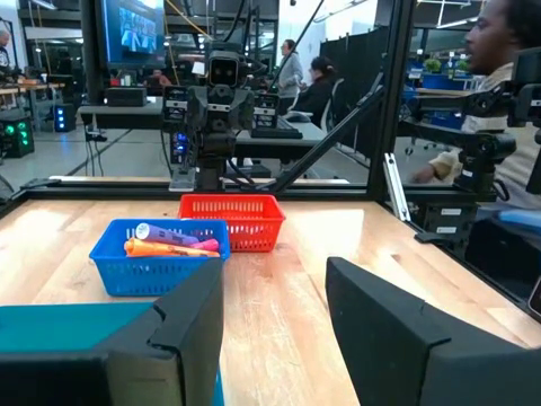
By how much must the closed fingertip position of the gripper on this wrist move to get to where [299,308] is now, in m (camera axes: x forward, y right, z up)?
(0.305, 0.031, -0.099)

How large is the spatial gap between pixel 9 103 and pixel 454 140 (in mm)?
4316

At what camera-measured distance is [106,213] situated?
2.062ft

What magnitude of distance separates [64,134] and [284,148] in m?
4.356

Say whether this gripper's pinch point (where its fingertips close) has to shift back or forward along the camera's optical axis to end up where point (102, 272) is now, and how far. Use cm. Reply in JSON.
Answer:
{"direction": "forward", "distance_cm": 26.4}

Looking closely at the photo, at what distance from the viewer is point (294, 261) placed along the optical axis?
1.706ft

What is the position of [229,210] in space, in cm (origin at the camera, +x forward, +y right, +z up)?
(60.0, -6.9, -1.2)

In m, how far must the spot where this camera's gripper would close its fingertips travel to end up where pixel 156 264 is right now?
0.301

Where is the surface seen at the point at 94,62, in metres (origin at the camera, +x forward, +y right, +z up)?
(0.989, -0.500, 0.398)

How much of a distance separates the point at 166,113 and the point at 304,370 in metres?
0.422

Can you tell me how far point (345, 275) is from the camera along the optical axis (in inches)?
3.66

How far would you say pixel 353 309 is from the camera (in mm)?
87

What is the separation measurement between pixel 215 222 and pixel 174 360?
0.437 meters

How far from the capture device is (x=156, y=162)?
318.3 centimetres

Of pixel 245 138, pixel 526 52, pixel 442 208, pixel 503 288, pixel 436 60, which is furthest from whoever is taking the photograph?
pixel 436 60

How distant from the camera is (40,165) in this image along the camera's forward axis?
122.16 inches

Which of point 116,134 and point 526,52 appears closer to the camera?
point 526,52

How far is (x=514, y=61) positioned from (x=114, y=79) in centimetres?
99.4

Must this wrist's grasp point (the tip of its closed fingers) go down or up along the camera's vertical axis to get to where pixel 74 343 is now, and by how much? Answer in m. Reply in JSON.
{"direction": "down", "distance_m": 0.094}

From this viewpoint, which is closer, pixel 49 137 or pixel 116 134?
pixel 116 134

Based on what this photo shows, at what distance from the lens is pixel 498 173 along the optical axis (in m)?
0.865

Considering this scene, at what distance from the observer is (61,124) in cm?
421.8

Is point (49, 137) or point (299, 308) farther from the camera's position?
point (49, 137)

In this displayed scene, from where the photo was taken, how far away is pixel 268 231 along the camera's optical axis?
519 mm

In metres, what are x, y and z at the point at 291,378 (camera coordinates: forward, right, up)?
(0.316, 0.017, -0.152)

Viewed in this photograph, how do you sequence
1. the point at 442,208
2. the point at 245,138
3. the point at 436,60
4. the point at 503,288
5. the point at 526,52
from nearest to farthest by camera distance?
1. the point at 503,288
2. the point at 526,52
3. the point at 442,208
4. the point at 245,138
5. the point at 436,60

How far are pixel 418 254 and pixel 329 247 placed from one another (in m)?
0.134
